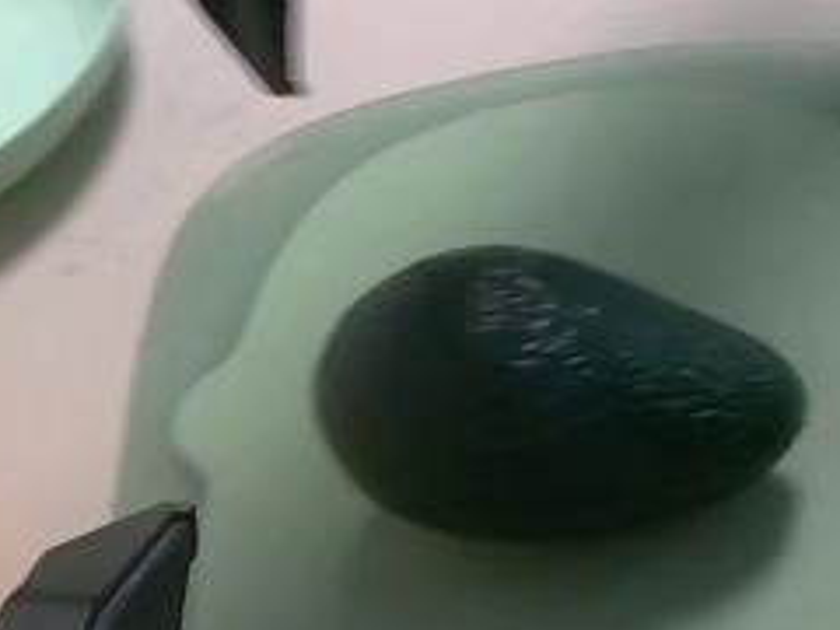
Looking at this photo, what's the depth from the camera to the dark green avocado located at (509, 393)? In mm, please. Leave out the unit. 227
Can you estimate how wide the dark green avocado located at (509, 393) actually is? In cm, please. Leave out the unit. 4.9
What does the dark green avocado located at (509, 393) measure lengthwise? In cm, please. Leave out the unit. 8.5
